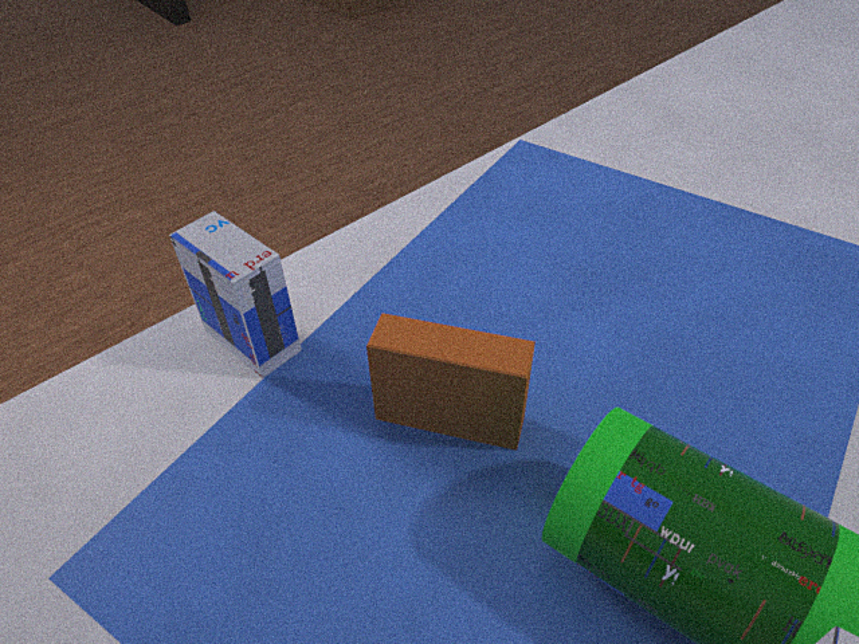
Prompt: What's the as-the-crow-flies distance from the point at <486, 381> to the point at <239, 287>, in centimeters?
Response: ~12.0 cm.

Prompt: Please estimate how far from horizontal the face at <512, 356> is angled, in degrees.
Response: ~0°.

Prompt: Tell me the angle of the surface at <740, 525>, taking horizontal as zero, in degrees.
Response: ~8°.

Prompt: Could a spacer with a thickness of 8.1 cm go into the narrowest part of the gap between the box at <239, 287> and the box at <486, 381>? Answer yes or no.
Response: No.

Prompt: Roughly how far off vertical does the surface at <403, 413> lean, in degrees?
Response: ~0°.

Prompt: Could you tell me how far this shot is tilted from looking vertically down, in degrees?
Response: ~44°.

